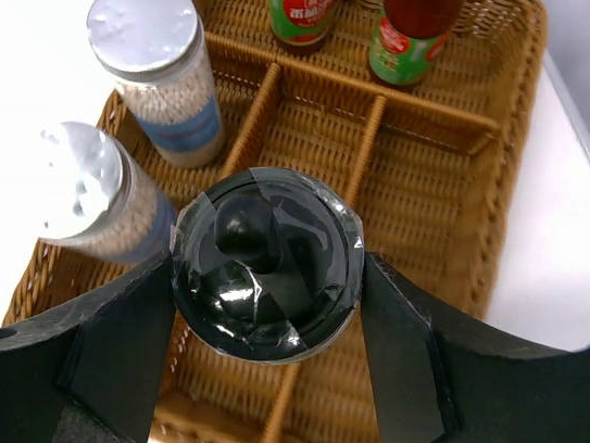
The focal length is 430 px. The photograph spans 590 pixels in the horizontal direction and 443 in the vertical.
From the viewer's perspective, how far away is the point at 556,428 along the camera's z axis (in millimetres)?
47

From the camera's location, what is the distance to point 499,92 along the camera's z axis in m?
0.341

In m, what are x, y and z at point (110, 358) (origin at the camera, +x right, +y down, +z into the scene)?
(-0.040, 0.029, 0.091)

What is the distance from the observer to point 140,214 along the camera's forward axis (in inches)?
8.94

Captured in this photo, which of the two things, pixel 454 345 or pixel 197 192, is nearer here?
pixel 454 345

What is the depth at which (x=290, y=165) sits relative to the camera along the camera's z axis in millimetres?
352

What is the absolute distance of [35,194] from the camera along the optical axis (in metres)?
0.189

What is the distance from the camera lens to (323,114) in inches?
14.20

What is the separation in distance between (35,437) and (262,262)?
0.181ft

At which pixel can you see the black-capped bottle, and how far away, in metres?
(254, 242), 0.094 metres

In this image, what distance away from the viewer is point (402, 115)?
32.9 centimetres

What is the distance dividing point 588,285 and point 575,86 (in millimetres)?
197

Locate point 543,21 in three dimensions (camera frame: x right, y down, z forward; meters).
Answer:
(0.191, -0.153, 0.324)

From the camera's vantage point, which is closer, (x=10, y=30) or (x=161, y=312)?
(x=161, y=312)

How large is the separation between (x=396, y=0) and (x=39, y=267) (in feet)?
0.965

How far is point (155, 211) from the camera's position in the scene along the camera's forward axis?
250 mm

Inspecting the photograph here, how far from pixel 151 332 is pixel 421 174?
285 mm

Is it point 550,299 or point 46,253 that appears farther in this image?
point 550,299

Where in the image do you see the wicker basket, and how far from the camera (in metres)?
(492,166), 0.304 metres
